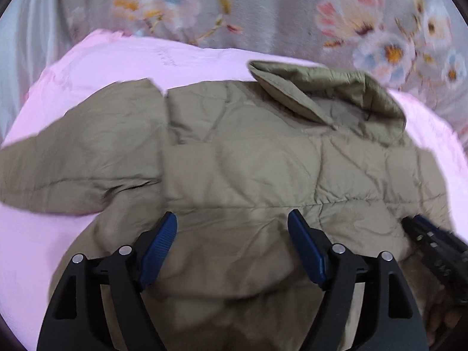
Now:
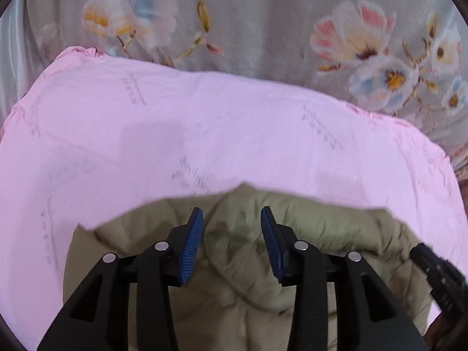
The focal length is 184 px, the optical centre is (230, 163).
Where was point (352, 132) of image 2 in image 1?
hidden
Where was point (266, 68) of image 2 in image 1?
[279, 45]
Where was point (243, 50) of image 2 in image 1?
[259, 29]
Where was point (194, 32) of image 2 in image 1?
[216, 14]
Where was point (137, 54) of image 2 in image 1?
[163, 34]
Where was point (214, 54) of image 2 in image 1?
[234, 33]
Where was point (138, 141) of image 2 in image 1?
[171, 87]
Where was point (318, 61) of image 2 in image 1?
[324, 38]
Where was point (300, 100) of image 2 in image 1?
hidden
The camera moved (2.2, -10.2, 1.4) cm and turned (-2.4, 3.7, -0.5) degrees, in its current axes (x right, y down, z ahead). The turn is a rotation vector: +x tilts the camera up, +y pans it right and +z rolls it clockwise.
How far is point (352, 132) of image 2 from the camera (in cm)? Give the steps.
Match in image 1: hidden, so can't triangulate
Depth by eye ≈ 31.5 cm
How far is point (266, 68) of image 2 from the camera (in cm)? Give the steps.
Match in image 1: (279, 45)
Lens distortion: too large to triangulate
Depth by eye ≈ 36.1 cm
